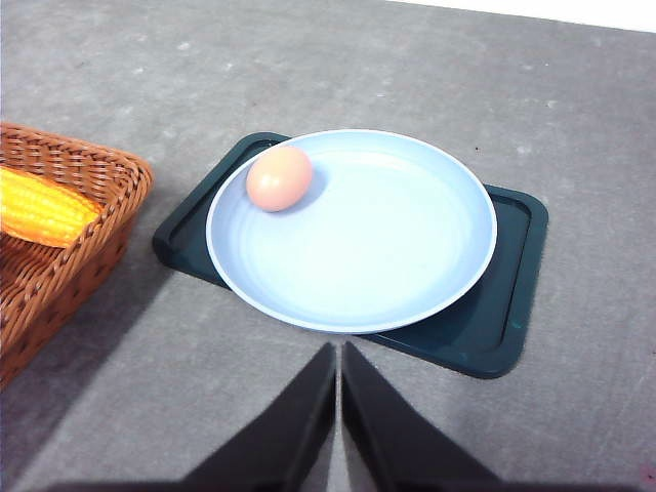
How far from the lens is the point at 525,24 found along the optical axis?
58.3cm

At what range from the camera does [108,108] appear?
48.2 centimetres

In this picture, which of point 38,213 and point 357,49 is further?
point 357,49

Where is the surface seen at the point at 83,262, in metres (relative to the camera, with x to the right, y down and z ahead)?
(-0.143, 0.010, 0.264)

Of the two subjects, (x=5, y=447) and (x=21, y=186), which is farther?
(x=21, y=186)

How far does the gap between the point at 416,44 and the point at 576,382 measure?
431mm

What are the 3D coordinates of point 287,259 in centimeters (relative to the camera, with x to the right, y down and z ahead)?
(-3.5, 1.1, 32.7)

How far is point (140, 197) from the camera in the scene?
30.2cm

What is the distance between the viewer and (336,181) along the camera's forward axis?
0.379 m

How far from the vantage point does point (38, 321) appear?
269 mm

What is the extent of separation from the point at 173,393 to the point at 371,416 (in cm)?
22.3

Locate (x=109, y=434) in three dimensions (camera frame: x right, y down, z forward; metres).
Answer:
(-0.126, 0.105, 0.258)

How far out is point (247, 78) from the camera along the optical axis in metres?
0.515

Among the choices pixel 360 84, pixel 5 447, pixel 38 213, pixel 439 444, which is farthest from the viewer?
pixel 360 84

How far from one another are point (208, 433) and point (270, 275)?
0.106 m

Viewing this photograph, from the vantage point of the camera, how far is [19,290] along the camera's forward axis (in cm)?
31.5

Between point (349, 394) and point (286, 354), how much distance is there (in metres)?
0.201

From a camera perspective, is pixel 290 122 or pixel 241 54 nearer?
pixel 290 122

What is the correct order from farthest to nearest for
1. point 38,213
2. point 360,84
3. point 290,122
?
1. point 360,84
2. point 290,122
3. point 38,213

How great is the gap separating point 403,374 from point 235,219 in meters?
0.163

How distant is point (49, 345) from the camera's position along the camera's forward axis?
29.6 cm

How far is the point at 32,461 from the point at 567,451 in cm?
28.6

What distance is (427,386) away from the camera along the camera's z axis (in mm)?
272
